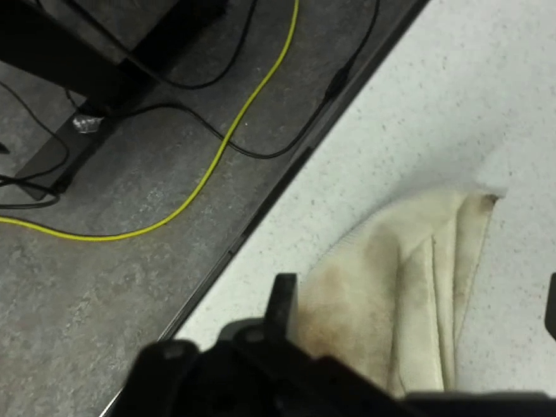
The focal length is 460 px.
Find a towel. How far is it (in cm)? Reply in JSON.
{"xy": [383, 296], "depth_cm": 30.8}
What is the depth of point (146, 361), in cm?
10.5
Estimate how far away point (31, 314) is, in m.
1.113
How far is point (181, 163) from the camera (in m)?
1.122
